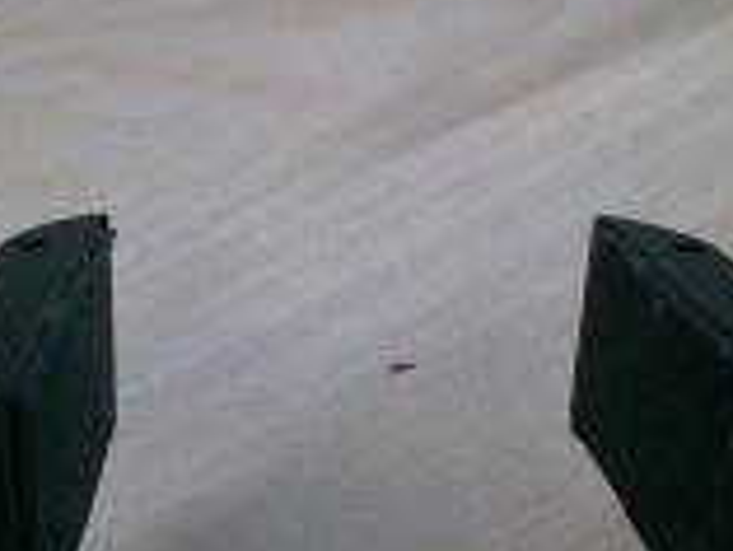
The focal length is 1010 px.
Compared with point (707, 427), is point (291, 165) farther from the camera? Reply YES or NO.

YES

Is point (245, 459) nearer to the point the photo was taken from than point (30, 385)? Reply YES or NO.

NO

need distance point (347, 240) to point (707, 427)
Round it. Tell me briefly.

Approximately 7cm.

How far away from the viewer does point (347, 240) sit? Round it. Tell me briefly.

Approximately 15cm.

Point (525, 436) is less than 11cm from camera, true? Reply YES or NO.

NO

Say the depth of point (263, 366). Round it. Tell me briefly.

Roughly 13cm from the viewpoint.

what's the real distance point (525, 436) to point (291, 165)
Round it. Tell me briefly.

I'd say 5cm.

